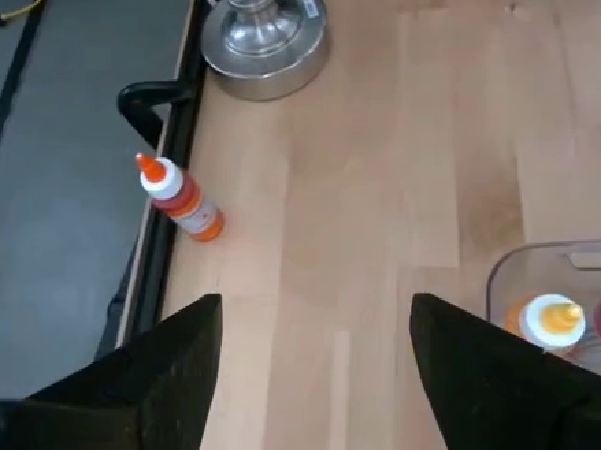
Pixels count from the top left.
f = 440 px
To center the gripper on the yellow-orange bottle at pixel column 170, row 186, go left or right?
Left, that's it.

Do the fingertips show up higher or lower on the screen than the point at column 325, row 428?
The fingertips are higher in the picture.

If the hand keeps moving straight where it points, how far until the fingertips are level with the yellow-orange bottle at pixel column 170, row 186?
I'd say 21.2 cm.

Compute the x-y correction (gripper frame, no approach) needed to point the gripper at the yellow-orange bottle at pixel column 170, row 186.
Shift 8.9 cm left and 2.2 cm down.

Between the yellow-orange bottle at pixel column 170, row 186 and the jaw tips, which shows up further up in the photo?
The yellow-orange bottle at pixel column 170, row 186 is further up in the photo.

